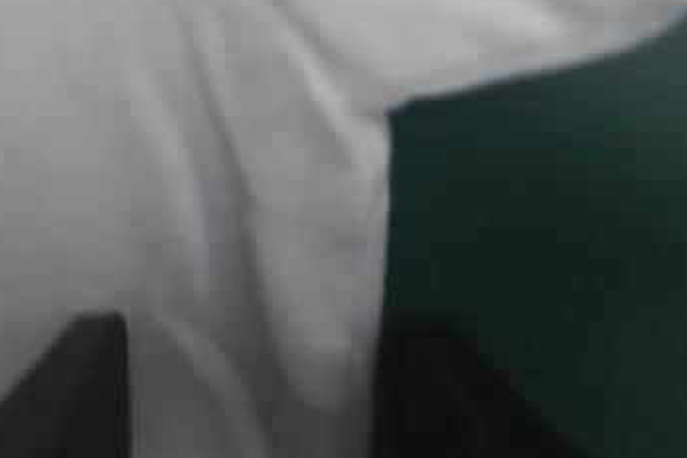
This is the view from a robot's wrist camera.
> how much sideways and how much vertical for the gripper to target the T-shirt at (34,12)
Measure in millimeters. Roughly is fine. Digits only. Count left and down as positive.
28, -45
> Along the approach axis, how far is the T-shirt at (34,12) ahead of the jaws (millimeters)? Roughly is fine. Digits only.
13
